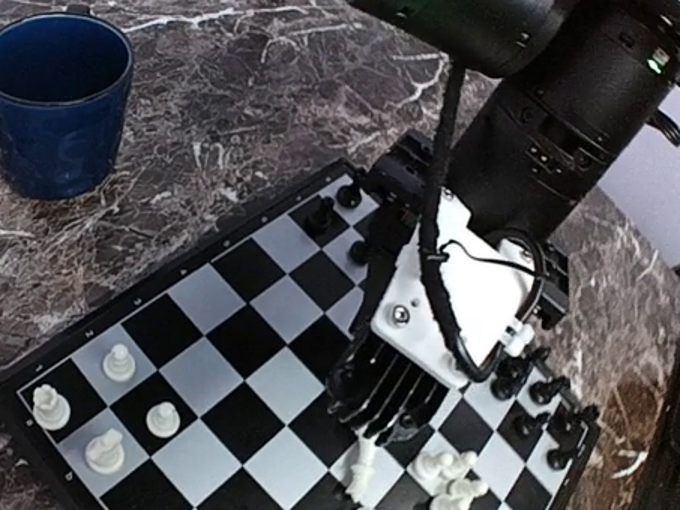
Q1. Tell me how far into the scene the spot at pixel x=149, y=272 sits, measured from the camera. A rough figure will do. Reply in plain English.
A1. The spot at pixel x=149, y=272 sits about 11 in away.

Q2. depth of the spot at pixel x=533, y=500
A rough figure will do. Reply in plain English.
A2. Looks like 11 in.

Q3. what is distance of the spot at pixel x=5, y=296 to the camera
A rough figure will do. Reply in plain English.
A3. Roughly 9 in.

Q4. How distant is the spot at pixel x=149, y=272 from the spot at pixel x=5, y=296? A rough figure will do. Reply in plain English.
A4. ~3 in

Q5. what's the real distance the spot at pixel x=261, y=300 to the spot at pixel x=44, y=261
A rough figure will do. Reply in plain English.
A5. My estimate is 5 in.

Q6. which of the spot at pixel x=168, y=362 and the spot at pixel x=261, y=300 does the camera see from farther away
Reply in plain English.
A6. The spot at pixel x=261, y=300 lies farther out.

